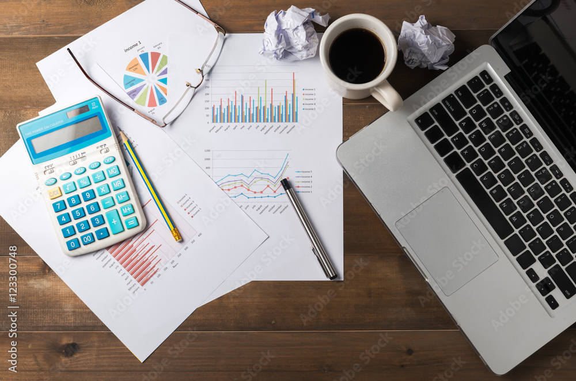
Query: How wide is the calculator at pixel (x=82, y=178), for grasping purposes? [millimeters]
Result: About 109 millimeters.
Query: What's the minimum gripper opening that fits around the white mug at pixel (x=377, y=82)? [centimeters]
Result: About 8.3 centimeters.
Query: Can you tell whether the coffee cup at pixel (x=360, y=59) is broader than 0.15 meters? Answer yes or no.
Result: No.
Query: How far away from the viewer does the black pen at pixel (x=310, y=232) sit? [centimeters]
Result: About 51.0 centimeters.
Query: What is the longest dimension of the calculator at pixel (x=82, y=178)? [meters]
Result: About 0.176 meters.
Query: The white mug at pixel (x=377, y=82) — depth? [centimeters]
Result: About 44.0 centimeters.
